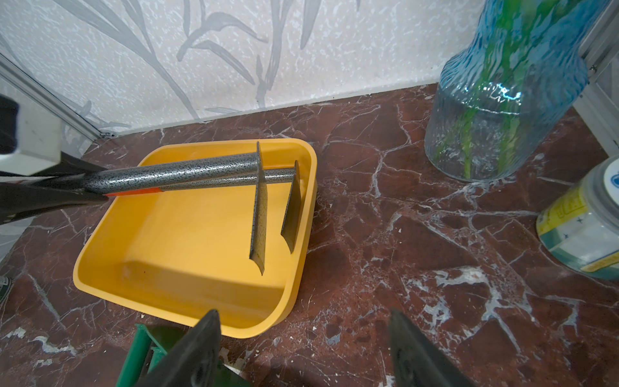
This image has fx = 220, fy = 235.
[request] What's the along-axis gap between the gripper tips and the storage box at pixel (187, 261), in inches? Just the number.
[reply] 8.3
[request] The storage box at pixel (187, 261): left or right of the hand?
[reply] left
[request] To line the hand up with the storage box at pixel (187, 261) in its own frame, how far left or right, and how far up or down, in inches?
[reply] left: 7.5; down: 6.4
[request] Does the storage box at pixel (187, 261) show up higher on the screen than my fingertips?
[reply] yes
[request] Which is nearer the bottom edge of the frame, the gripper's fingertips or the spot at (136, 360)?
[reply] the spot at (136, 360)
